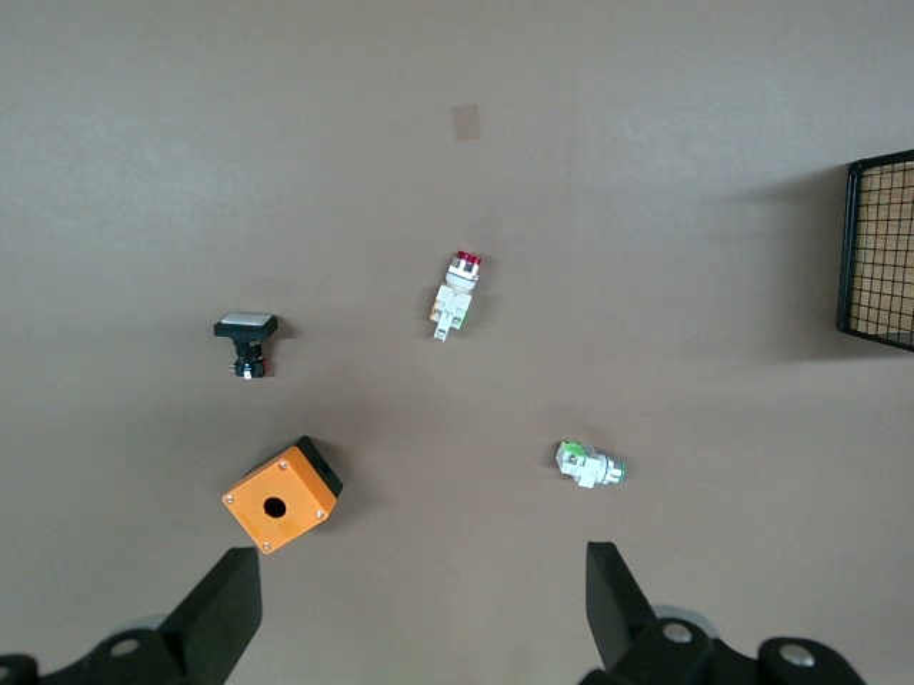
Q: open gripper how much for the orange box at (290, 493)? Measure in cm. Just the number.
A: 9.3
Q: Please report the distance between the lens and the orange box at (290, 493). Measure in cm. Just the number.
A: 51.0
